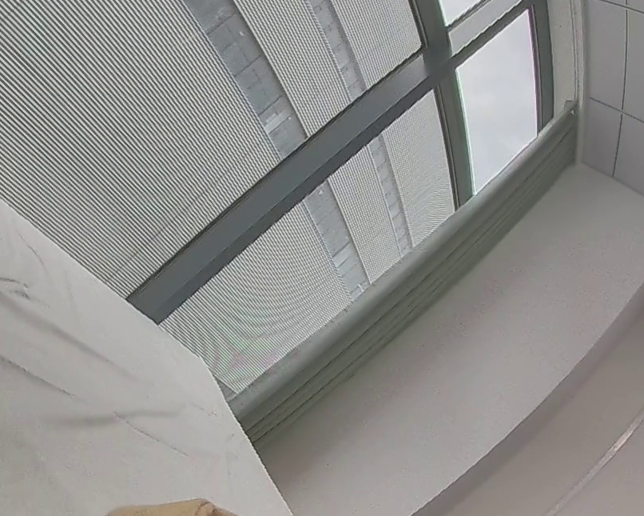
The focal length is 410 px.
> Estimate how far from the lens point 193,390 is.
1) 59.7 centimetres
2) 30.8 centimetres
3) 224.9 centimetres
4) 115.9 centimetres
4
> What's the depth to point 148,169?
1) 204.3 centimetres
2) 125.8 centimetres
2
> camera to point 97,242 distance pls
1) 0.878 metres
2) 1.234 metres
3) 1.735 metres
2
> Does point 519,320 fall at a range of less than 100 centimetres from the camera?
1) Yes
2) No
2
